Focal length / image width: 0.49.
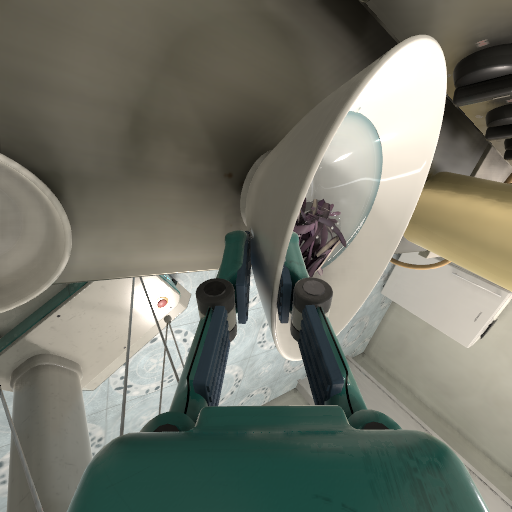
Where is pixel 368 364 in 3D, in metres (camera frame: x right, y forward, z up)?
(1.415, 3.323, -1.364)

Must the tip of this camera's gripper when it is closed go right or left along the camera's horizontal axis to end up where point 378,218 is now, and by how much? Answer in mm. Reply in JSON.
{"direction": "right", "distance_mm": 106}

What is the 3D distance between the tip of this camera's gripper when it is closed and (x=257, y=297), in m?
1.48

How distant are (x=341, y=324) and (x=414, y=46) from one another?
0.593 feet

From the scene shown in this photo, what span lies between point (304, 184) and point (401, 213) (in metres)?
0.18

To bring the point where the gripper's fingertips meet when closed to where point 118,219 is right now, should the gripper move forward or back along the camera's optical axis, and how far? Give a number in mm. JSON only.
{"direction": "forward", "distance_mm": 34}

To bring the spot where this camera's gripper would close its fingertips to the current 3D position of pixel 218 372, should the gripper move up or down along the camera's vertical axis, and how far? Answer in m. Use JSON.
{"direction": "down", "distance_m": 0.033}

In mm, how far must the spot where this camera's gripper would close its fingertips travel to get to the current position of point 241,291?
32

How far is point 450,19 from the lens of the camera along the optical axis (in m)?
0.16

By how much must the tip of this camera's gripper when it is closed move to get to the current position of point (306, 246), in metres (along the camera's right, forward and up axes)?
(0.032, 0.046, 0.011)

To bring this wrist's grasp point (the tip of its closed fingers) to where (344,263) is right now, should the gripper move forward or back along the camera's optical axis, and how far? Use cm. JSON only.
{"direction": "forward", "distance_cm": 10.4}

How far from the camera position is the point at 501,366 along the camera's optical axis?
245.4 centimetres

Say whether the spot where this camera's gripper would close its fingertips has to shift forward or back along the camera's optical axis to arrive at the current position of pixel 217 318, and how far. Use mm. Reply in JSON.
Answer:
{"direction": "back", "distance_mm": 45}

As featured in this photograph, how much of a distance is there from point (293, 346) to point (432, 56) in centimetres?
17.1

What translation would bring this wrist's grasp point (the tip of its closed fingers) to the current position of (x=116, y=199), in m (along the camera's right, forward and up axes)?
(-0.090, 0.028, 0.040)

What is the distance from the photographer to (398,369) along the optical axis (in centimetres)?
317.8

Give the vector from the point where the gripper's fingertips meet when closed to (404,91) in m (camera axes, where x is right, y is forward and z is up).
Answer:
(0.084, 0.019, 0.101)

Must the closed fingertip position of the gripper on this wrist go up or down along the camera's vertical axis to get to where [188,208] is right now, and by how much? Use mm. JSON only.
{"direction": "up", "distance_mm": 40}

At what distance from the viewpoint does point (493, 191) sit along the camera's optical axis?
344 millimetres

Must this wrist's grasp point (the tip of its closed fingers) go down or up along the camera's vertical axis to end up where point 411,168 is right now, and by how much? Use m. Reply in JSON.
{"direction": "up", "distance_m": 0.074}
